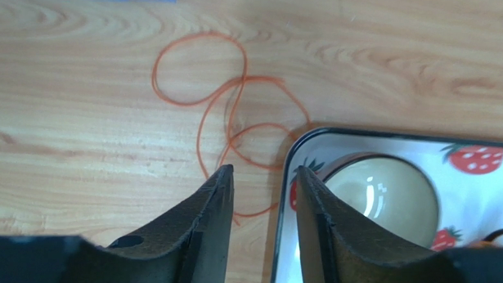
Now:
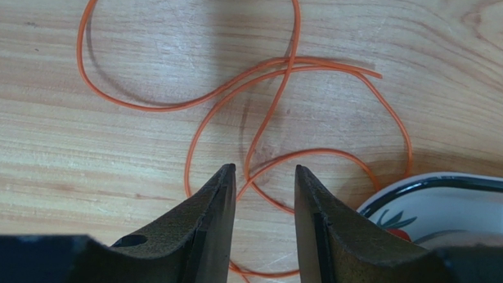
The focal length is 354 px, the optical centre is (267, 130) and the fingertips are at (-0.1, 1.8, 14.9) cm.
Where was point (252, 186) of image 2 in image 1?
[232, 149]
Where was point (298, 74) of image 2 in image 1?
[249, 84]
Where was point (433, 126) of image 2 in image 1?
[317, 107]
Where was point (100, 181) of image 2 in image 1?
[152, 151]
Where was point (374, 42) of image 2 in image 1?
[280, 68]
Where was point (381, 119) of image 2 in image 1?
[291, 105]
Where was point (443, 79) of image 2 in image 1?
[316, 83]
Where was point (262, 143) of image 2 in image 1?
[235, 122]
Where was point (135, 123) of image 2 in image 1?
[173, 115]
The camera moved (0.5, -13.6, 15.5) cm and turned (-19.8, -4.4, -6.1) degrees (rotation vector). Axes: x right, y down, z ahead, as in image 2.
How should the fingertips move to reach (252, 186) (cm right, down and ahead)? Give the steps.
In image 1: (232, 149)
Lens distortion: small
Corrected for the turn = (232, 149) rotated by (19.8, 4.4, 6.1) degrees = (263, 21)
Shift in y = 21 - 186 = -165 px
Pixels from centre = 21 - 130 = -109 px
Depth = (focal length * move down - pixels from centre * move ahead) / shift = (354 * (-13.6) - (-109) * 15.5) / (-165) = (-4814.4 - (-1689.5)) / (-165) = -3124.9 / (-165) = 18.9 cm
Right of the camera = (x - centre x) * depth / focal length = (252 - 267) * 18.9 / 354 = -0.8 cm
Down from the camera = (y - centre y) * depth / focal length = (186 - 130) * 18.9 / 354 = 3.0 cm
Offset = (right, down, depth) - fingertips = (-0.8, 3.0, 18.9) - (-0.1, 1.8, 14.9) = (-0.7, 1.2, 4.0) cm
Would closing now pinch that exact spot? no
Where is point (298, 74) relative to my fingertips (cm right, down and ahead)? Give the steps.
In image 1: (249, 84)
Lens distortion: small
Corrected for the turn = (249, 84) rotated by (19.8, 4.4, 6.1) degrees = (289, -52)
Shift in y = -52 - 74 = -126 px
Pixels from centre = -52 - 130 = -182 px
Depth = (focal length * move down - pixels from centre * move ahead) / shift = (354 * (-13.6) - (-182) * 15.5) / (-126) = (-4814.4 - (-2821)) / (-126) = -1993.4 / (-126) = 15.8 cm
Right of the camera = (x - centre x) * depth / focal length = (298 - 267) * 15.8 / 354 = 1.4 cm
Down from the camera = (y - centre y) * depth / focal length = (74 - 130) * 15.8 / 354 = -2.5 cm
Offset = (right, down, depth) - fingertips = (1.4, -2.5, 15.8) - (-0.1, 1.8, 14.9) = (1.5, -4.3, 0.9) cm
Would closing now pinch that exact spot? no
